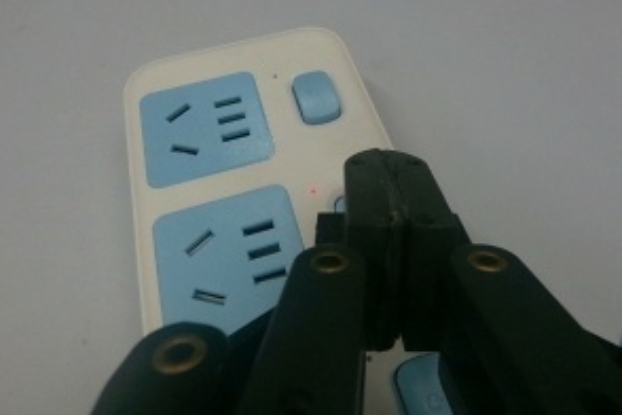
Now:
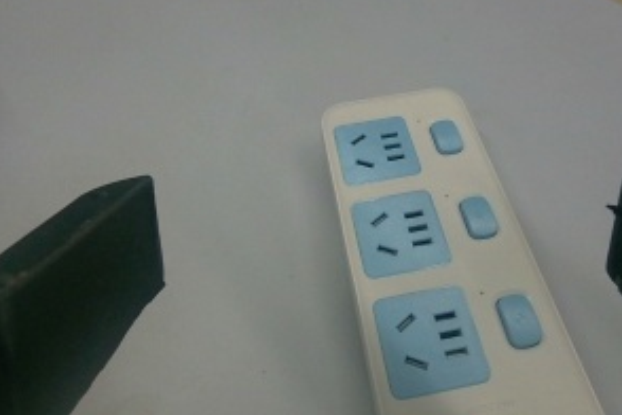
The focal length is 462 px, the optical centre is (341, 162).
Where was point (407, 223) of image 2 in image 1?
[247, 243]
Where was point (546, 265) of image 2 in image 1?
hidden
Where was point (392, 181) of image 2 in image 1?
[227, 174]
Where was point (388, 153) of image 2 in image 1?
[223, 130]
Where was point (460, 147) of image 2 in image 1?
[337, 110]
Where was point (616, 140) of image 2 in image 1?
[564, 87]
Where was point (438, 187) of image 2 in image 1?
[302, 177]
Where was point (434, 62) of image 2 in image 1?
[318, 2]
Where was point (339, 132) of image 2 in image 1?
[149, 104]
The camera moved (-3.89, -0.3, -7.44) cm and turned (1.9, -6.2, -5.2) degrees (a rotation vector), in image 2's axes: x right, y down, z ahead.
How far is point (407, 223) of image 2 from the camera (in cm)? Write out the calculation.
In image 1: (247, 243)
Lens distortion: small
With the camera's turn undone = (247, 243) rotated by (-1.9, 6.2, 5.2) degrees = (290, 251)
Shift in x = 290 - 407 = -117 px
Pixels from centre = 290 - 341 = -51 px
Depth = (focal length · move right - pixels from centre · move ahead) / shift = (462 · (-3.89) - (-51) · (-7.44)) / (-117) = (-1797.18 - 379.44) / (-117) = -2176.62 / (-117) = 18.6 cm
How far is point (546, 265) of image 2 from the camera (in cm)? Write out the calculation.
In image 1: hidden, so can't triangulate
Depth ≈ 20.4 cm
